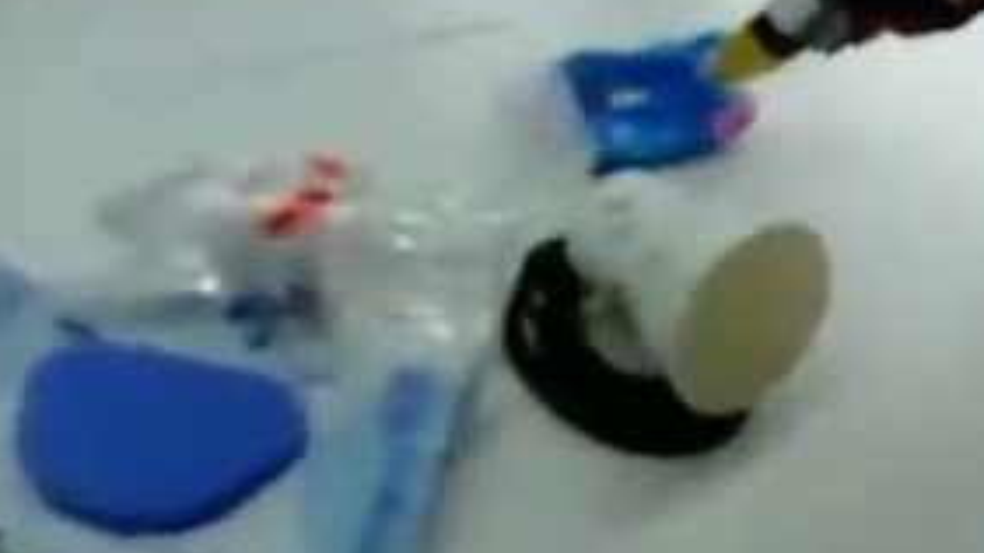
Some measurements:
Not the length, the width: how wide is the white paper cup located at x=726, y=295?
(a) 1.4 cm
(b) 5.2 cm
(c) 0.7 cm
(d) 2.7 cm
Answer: b
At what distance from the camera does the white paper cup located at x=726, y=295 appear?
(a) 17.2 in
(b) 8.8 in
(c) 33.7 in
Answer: b
